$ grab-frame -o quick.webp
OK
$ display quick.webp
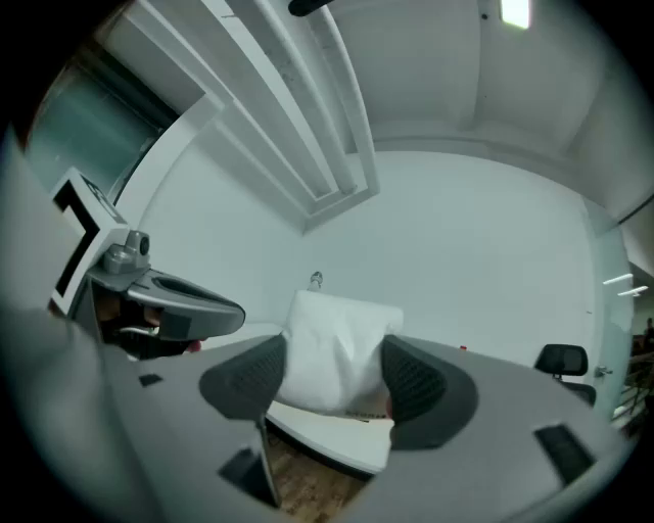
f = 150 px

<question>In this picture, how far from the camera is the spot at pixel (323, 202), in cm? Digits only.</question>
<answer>126.0</answer>
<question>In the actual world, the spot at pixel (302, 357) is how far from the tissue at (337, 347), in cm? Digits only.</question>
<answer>2.5</answer>
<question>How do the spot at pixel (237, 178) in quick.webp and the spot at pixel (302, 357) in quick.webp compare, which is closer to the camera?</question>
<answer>spot at pixel (302, 357) in quick.webp</answer>
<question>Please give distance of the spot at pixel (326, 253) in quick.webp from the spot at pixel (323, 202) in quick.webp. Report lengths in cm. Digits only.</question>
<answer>47.7</answer>
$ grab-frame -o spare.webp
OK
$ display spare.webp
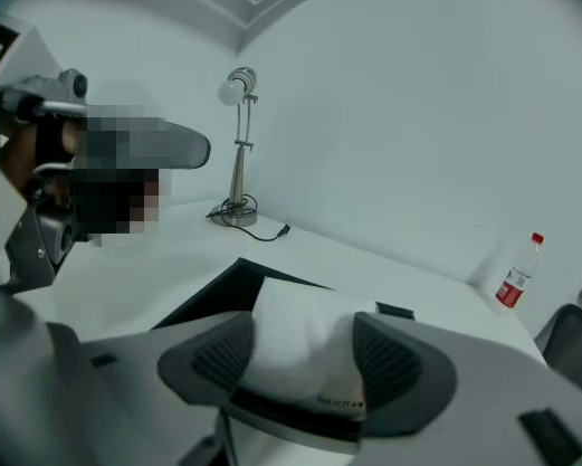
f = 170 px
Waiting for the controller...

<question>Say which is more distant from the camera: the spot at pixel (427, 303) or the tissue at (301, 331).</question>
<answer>spot at pixel (427, 303)</answer>
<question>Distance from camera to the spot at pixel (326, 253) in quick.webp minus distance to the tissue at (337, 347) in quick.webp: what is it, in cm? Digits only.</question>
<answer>98.9</answer>
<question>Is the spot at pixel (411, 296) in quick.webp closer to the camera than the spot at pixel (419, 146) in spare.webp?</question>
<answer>No</answer>
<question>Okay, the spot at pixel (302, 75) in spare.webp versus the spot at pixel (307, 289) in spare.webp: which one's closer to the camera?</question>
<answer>spot at pixel (307, 289) in spare.webp</answer>
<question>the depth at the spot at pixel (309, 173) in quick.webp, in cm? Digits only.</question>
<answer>111.4</answer>
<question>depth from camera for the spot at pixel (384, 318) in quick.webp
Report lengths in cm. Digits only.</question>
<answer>10.5</answer>
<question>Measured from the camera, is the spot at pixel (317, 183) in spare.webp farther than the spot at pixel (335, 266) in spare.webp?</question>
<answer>Yes</answer>
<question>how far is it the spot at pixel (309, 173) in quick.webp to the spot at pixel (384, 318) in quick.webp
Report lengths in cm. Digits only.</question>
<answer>125.6</answer>
